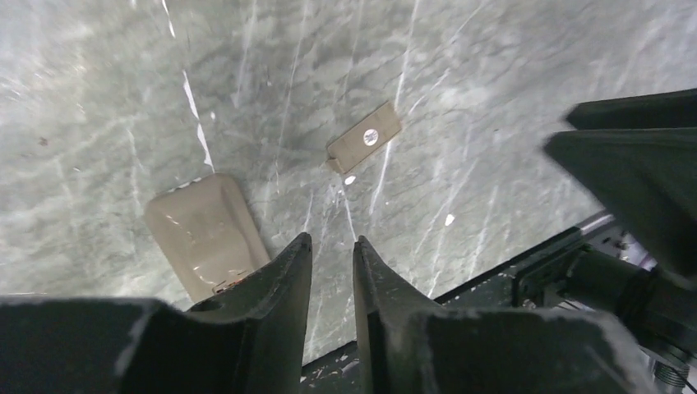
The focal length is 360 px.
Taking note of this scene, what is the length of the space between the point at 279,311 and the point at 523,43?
0.302m

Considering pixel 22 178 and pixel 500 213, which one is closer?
pixel 22 178

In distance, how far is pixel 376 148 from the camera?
0.246 m

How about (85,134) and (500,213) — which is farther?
(500,213)

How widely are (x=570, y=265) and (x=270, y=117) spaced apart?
0.363 meters

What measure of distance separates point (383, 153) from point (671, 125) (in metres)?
0.154

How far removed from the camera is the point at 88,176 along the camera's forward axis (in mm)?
174

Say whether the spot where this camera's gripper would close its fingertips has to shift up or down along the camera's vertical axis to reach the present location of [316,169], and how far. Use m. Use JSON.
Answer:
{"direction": "up", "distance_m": 0.037}

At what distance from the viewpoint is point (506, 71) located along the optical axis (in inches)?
11.29

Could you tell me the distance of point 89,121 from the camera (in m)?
0.168

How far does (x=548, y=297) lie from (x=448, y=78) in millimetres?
280

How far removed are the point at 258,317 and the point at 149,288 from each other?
0.553ft

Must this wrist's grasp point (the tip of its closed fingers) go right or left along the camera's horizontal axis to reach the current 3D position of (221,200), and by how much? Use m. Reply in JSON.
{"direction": "left", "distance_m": 0.060}

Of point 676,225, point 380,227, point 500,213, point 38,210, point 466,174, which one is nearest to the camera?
point 676,225

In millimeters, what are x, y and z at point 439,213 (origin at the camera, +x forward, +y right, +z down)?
(294, 76, 11)

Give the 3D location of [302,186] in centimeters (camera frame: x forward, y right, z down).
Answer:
(22.9, -2.9, -0.8)

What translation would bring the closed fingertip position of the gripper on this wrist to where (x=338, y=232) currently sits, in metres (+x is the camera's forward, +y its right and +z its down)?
(0.103, -0.001, 0.006)

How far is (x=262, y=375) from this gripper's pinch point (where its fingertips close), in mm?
85

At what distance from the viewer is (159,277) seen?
0.665 feet

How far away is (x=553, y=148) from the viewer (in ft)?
0.555

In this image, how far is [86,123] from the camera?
0.550 feet

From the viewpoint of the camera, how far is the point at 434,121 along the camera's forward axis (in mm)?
265

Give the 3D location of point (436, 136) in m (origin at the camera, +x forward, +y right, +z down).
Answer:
(0.271, 0.068, -0.048)

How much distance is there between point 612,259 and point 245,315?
435mm

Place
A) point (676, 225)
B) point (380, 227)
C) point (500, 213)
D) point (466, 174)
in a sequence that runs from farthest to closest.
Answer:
point (500, 213)
point (466, 174)
point (380, 227)
point (676, 225)

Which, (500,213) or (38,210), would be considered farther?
(500,213)

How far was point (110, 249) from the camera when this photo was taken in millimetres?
187
